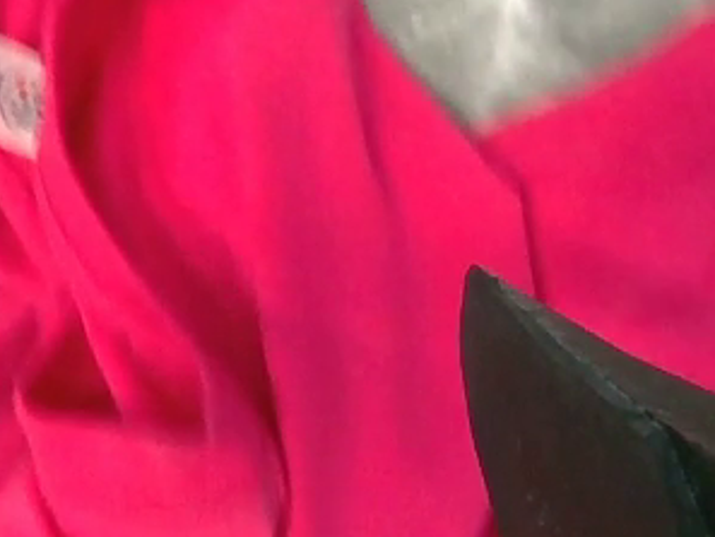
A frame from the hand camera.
Question: Find the distance between the spot at pixel (656, 229) and the camera. Don't use digits.
Answer: twenty-three centimetres

Question: Looking at this photo, what's the depth of the spot at pixel (612, 463)? Don't use digits.
Answer: ten centimetres

Question: The spot at pixel (71, 453) or the spot at pixel (615, 422), which one's closer?
Answer: the spot at pixel (615, 422)

Question: From where this photo was taken, how far away is the spot at pixel (427, 198)? Don't use digits.
Answer: twenty-three centimetres

Question: Taking depth into account, what's the distance between the spot at pixel (656, 229) and the spot at pixel (302, 492)? Don't use digits.
Answer: ten centimetres

